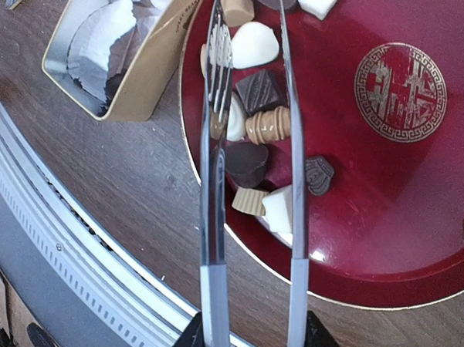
Is the gripper's aim off the dark brown chocolate at (259, 92) by no more than 4.3 centimetres?
[A] No
[B] Yes
Answer: A
My fingers vs the red plate at (395, 80): how far apart, left to right?
[A] left: 9.6 centimetres
[B] right: 9.6 centimetres
Answer: B
would 21 centimetres of forward travel leave the gripper short of the red plate at (395, 80)
[A] Yes
[B] No
Answer: B
Along the approach direction, how far is the dark brown chocolate at (259, 92) past the fingertips?
[A] 6.6 centimetres
[B] 10.6 centimetres
[C] 2.5 centimetres
[D] 4.0 centimetres
Answer: B
